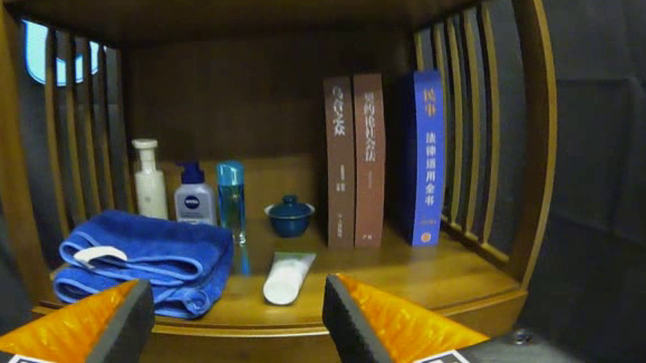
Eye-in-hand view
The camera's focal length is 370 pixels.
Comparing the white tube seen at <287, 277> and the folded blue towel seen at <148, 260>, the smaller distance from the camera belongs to the folded blue towel.
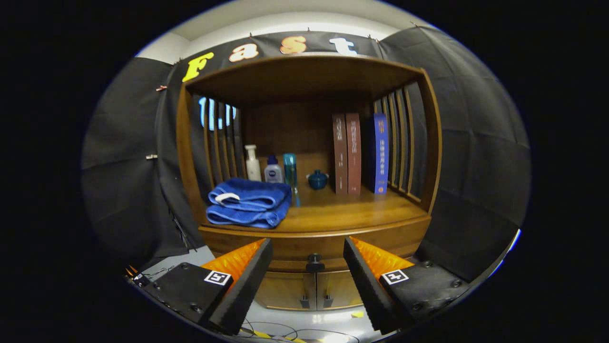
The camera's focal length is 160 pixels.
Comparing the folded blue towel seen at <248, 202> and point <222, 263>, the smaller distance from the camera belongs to point <222, 263>.
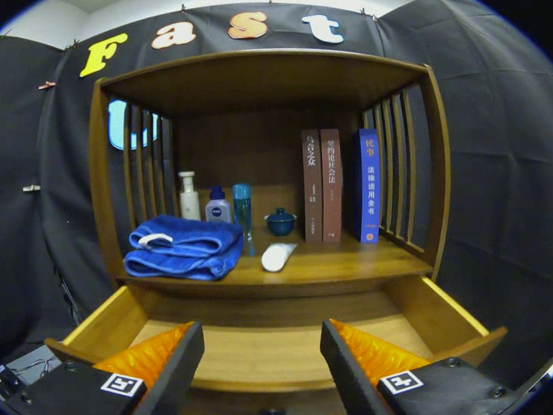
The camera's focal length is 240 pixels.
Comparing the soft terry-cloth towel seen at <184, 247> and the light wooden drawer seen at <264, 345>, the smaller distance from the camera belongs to the light wooden drawer.
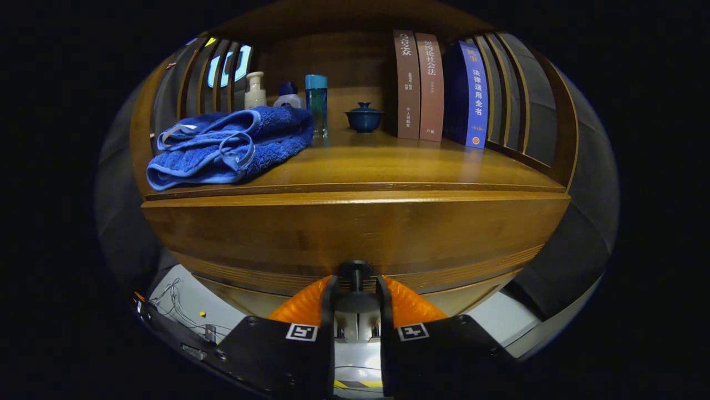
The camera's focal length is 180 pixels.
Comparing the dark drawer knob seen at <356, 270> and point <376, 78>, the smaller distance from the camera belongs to the dark drawer knob seen at <356, 270>.
